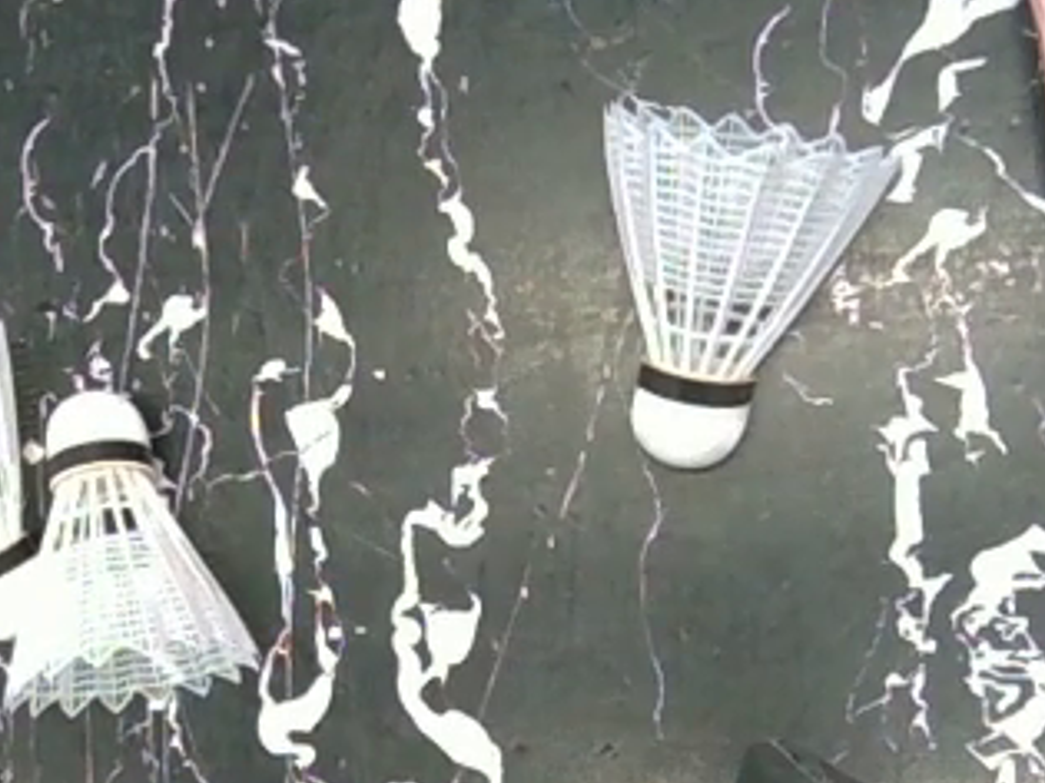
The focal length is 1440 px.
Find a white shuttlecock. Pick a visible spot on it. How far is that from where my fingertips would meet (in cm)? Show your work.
Where the fingertips would meet: pixel (361, 781), depth ~ 14.9 cm
White shuttlecock: pixel (741, 194), depth ~ 28.8 cm
Ahead = object depth - fingertip depth = 28.8 - 14.9 = 13.9 cm
Right of the fingertips ~ 7.5 cm
Down from the fingertips ~ -9.9 cm
Straight-line distance = sqrt(ahead**2 + right**2 + down**2) = sqrt(13.9**2 + 7.5**2 + (-9.9)**2) = 18.6 cm
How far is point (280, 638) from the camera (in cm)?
37.9
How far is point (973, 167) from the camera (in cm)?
32.6
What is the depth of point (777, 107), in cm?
33.5
